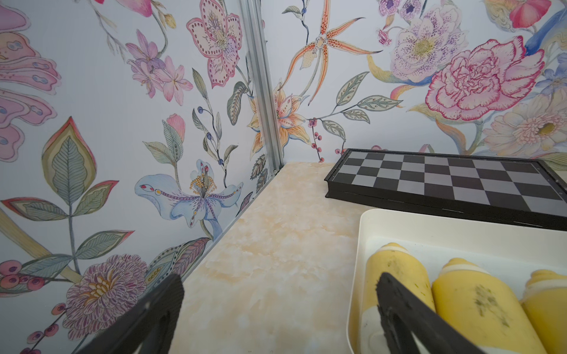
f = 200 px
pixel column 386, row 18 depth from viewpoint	38.6 cm
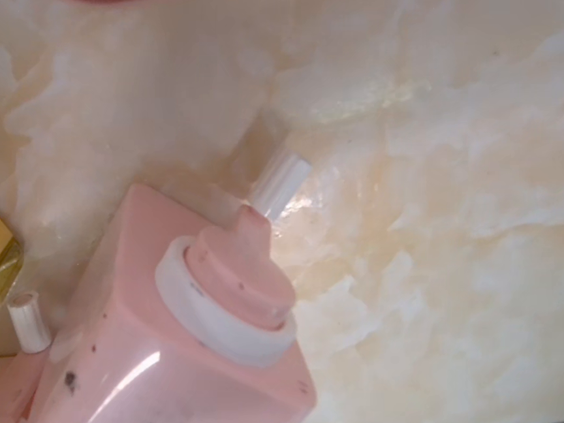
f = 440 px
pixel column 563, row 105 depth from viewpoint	17.4 cm
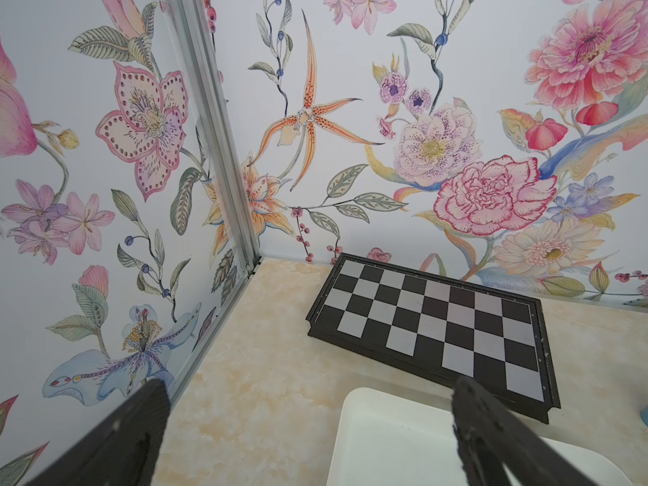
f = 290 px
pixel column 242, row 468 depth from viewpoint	33.9 cm
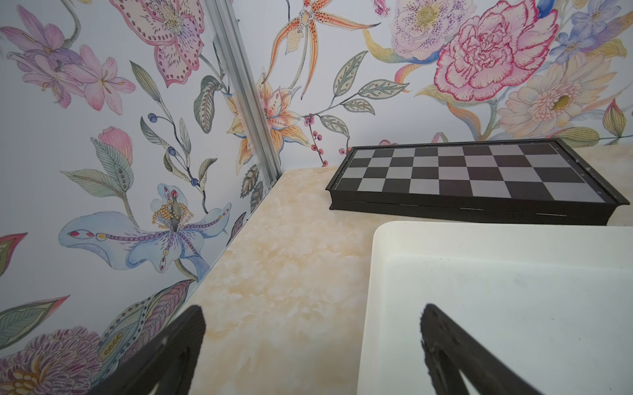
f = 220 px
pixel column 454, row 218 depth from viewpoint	28.8 cm
